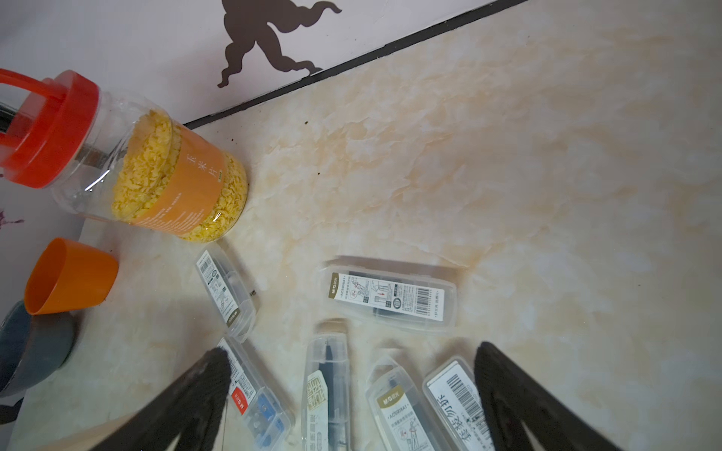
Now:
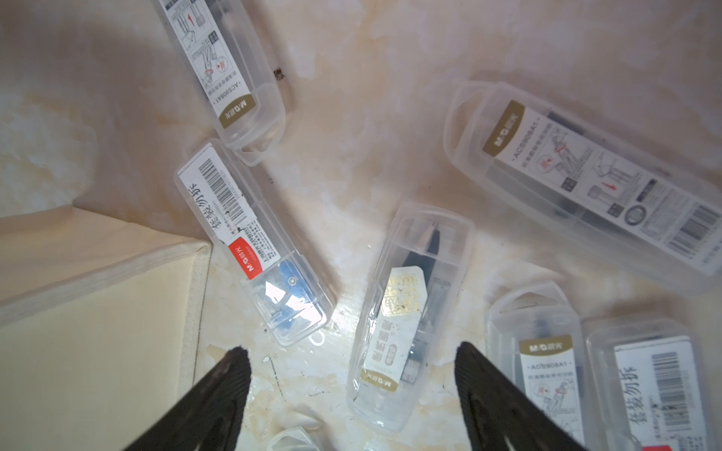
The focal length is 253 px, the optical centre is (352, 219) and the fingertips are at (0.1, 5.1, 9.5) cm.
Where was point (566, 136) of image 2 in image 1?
[357, 279]
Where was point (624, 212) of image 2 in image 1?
[392, 303]
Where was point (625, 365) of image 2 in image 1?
[438, 394]
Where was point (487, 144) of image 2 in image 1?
[329, 294]
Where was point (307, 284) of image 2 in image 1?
[272, 407]
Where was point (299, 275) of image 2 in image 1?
[268, 402]
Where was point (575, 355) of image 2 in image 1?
[409, 397]
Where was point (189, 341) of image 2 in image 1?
out of view
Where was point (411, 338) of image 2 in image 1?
[326, 422]
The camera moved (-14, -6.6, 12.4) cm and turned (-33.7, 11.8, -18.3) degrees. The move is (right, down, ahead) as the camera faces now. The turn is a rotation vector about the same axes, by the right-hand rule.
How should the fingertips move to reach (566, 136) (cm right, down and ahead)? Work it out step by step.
Same point in image 1: (357, 279)
Lens distortion: small
Corrected for the turn = (357, 279) rotated by (33.7, -11.8, 18.3) degrees = (308, 116)
Disparity in x = 308 - 566 = -258 px
Pixels from centre = 308 - 352 = -44 px
Depth = (focal length * move right - pixels from centre * move ahead) / disparity = (253 * (-14) - (-44) * 12.4) / (-258) = (-3542 - (-545.6)) / (-258) = -2996.4 / (-258) = 11.6 cm
Right of the camera ≈ 9.8 cm
Down from the camera ≈ -3.5 cm
Offset = (right, down, depth) - fingertips = (9.8, -3.5, 11.6) - (0.1, 5.1, 9.5) = (9.7, -8.6, 2.1) cm
Between the fingers? no
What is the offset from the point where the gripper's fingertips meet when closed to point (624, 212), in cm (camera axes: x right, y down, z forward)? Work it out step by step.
Same point in image 1: (392, 303)
Lens distortion: small
Corrected for the turn = (392, 303) rotated by (33.7, -11.8, 18.3) degrees = (335, 151)
Disparity in x = 335 - 624 = -289 px
Pixels from centre = 335 - 352 = -17 px
Depth = (focal length * move right - pixels from centre * move ahead) / disparity = (253 * (-14) - (-17) * 12.4) / (-289) = (-3542 - (-210.8)) / (-289) = -3331.2 / (-289) = 11.5 cm
Right of the camera = (x - centre x) * depth / focal length = (624 - 352) * 11.5 / 253 = 12.4 cm
Down from the camera = (y - centre y) * depth / focal length = (212 - 219) * 11.5 / 253 = -0.3 cm
Offset = (right, down, depth) - fingertips = (12.4, -0.3, 11.5) - (0.1, 5.1, 9.5) = (12.3, -5.4, 2.0) cm
Between the fingers? no
